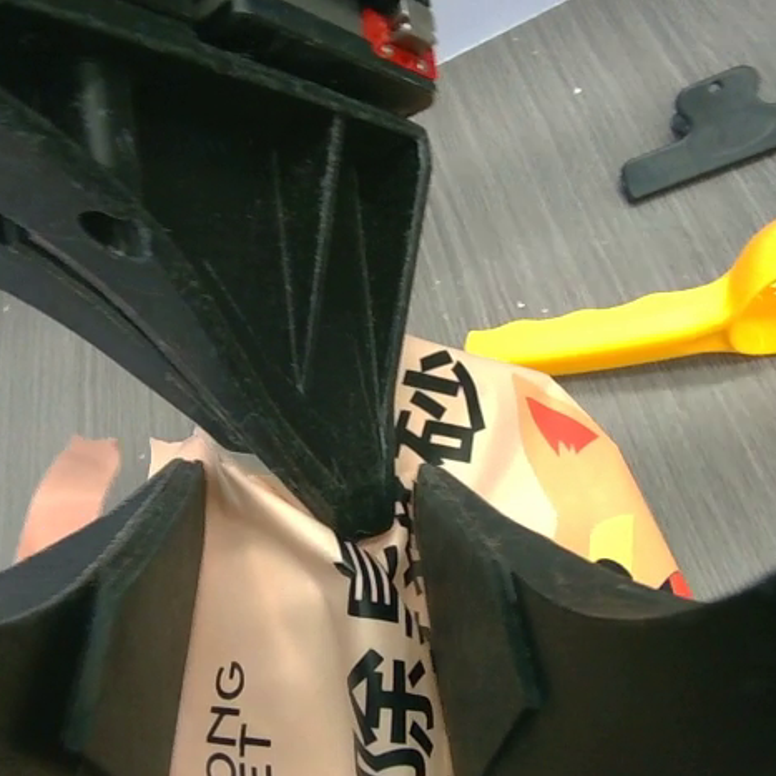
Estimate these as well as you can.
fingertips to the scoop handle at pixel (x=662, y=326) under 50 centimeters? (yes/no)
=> Yes
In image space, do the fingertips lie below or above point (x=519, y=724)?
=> Above
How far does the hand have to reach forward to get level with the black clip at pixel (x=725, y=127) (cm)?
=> 21.6 centimeters
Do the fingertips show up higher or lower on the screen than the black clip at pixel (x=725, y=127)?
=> Lower
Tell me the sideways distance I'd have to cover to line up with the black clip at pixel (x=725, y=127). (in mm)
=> Right 197 millimeters
